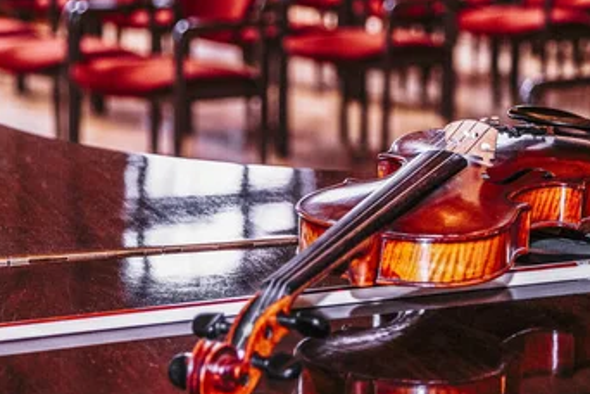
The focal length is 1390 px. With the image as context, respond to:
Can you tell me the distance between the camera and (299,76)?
735cm

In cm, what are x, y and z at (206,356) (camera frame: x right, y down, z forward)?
(-6, 10, 91)

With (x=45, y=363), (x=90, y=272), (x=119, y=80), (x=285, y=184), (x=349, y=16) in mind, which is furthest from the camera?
(x=349, y=16)

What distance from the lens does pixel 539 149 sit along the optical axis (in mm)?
1314

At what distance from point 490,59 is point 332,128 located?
1502mm

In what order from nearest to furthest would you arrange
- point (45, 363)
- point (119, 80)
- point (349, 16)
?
point (45, 363), point (119, 80), point (349, 16)

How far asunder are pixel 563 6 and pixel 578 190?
17.3 feet

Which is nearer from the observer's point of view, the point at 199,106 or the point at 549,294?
the point at 549,294

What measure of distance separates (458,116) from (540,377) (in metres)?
5.14

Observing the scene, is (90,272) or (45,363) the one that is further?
(90,272)

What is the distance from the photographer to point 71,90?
486cm

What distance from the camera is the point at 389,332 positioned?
1.08 m

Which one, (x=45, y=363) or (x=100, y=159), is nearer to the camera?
(x=45, y=363)

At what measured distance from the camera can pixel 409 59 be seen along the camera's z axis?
5.24 meters

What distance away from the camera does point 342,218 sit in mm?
1055

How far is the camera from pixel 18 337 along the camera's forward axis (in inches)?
43.1

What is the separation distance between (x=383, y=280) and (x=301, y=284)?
0.12m

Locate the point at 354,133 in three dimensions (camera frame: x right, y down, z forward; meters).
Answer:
(0.26, -0.27, 5.98)

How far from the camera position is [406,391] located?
38.1 inches

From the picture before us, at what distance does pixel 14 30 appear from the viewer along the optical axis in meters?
5.54

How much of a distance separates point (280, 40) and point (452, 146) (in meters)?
4.14

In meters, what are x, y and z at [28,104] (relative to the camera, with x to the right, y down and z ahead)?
(-1.23, -0.43, 6.52)

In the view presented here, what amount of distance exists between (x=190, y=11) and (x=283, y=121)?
685mm
